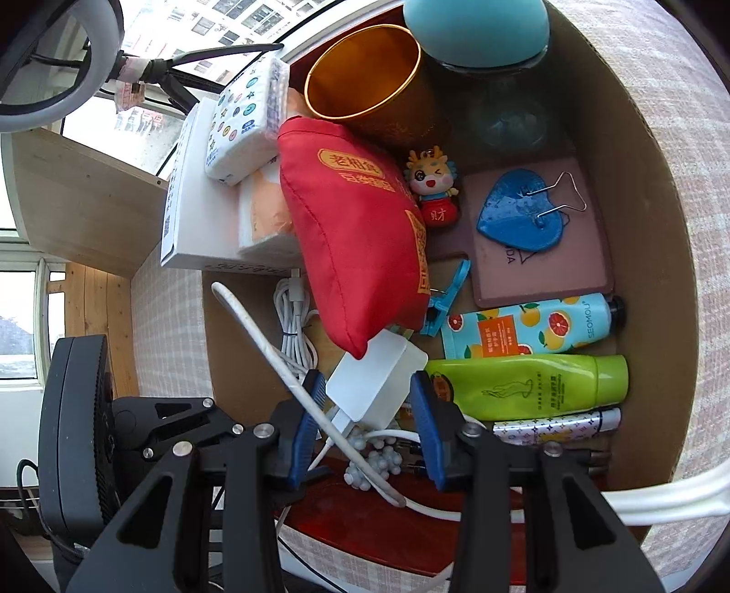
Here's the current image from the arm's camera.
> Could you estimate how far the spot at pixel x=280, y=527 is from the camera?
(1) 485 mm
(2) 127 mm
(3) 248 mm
(2) 127 mm
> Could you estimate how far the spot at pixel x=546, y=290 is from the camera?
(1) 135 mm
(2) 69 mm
(1) 135 mm
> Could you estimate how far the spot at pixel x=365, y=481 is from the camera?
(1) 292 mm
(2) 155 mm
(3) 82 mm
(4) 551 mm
(2) 155 mm
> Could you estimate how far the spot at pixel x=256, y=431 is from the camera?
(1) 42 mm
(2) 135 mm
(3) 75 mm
(3) 75 mm
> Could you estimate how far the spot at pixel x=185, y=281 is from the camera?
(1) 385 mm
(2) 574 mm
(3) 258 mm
(1) 385 mm
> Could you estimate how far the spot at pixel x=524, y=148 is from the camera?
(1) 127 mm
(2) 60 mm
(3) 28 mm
(1) 127 mm
